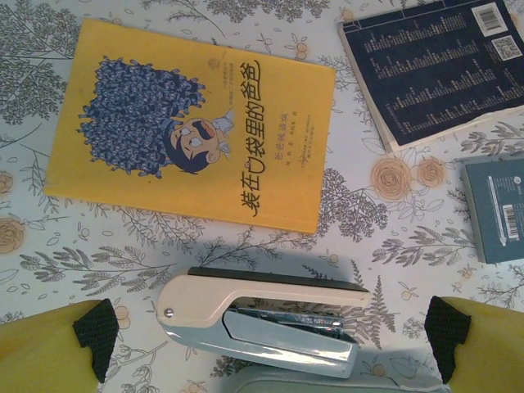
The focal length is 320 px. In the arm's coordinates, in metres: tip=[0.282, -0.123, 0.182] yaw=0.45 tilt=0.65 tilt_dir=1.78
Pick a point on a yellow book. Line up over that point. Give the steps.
Yellow book: at (177, 126)
Spot straight below the gripper: (236, 280)
Error right in the image ≈ -0.046 m
Error up in the image ≈ 0.118 m
Image right, in the arm's axes = (cos(yaw), sin(yaw)) = (cos(0.45), sin(0.45)) = (0.900, 0.435)
Image up, in the arm's axes = (-sin(yaw), cos(yaw)) = (-0.435, 0.900)
Move = error right · image right + error up · image up = -0.046 · (0.900, 0.435) + 0.118 · (-0.435, 0.900) = (-0.093, 0.086) m
Target = tip + move = (0.282, -0.123) + (-0.093, 0.086) = (0.189, -0.037) m
Distance to move = √((-0.093)² + 0.086²) = 0.127 m
Lined up already (within 0.02 m)? 0.127 ≥ 0.02, so no
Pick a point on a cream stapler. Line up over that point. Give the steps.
Cream stapler: at (206, 313)
Spot straight below the gripper: (236, 280)
Error right in the image ≈ -0.020 m
Error up in the image ≈ -0.021 m
Image right, in the arm's axes = (cos(yaw), sin(yaw)) = (cos(0.45), sin(0.45)) = (0.900, 0.435)
Image up, in the arm's axes = (-sin(yaw), cos(yaw)) = (-0.435, 0.900)
Move = error right · image right + error up · image up = -0.020 · (0.900, 0.435) + (-0.021) · (-0.435, 0.900) = (-0.009, -0.028) m
Target = tip + move = (0.282, -0.123) + (-0.009, -0.028) = (0.273, -0.151) m
Distance to move = √((-0.009)² + (-0.028)²) = 0.029 m
Lined up already (within 0.02 m)? 0.029 ≥ 0.02, so no
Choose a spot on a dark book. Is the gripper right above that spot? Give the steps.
Dark book: at (437, 65)
Spot straight below the gripper: (236, 280)
Error right in the image ≈ 0.193 m
Error up in the image ≈ 0.192 m
Image right, in the arm's axes = (cos(yaw), sin(yaw)) = (cos(0.45), sin(0.45)) = (0.900, 0.435)
Image up, in the arm's axes = (-sin(yaw), cos(yaw)) = (-0.435, 0.900)
Move = error right · image right + error up · image up = 0.193 · (0.900, 0.435) + 0.192 · (-0.435, 0.900) = (0.090, 0.257) m
Target = tip + move = (0.282, -0.123) + (0.090, 0.257) = (0.372, 0.134) m
Distance to move = √(0.090² + 0.257²) = 0.272 m
Lined up (within 0.02 m)? 0.272 ≥ 0.02, so no
